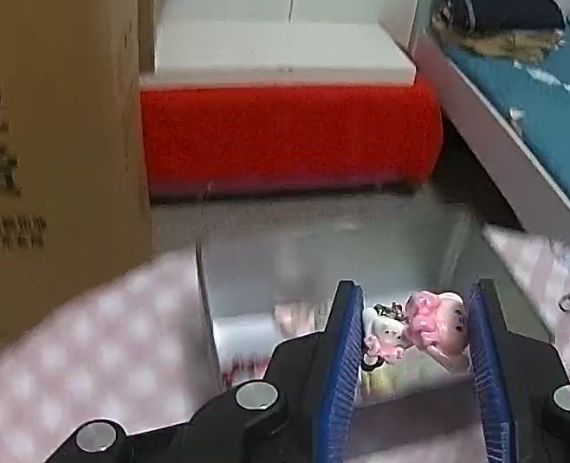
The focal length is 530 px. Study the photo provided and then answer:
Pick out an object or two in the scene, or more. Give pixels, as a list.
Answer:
- grey tin (323,275)

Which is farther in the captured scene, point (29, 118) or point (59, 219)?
point (59, 219)

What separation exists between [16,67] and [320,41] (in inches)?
34.33

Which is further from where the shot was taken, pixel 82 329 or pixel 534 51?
pixel 534 51

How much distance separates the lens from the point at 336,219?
1433 mm

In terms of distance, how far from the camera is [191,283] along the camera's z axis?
31.7cm

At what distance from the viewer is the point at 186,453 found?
0.243 ft

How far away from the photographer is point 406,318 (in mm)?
134

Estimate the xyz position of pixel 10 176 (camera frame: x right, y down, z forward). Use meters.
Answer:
(-0.463, -0.073, 0.808)

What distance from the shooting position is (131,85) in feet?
3.08

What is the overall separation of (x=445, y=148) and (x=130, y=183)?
42.26 inches

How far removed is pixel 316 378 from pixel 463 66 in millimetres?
1324

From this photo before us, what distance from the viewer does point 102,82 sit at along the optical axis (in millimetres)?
741

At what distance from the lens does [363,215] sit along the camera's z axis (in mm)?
1441

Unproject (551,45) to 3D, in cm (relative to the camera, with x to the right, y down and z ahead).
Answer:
(73.9, -52.4, 130.9)

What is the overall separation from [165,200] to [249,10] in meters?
0.57

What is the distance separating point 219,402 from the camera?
8.5 centimetres

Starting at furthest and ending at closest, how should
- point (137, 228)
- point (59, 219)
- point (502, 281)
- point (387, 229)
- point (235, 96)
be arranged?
point (235, 96), point (137, 228), point (59, 219), point (387, 229), point (502, 281)
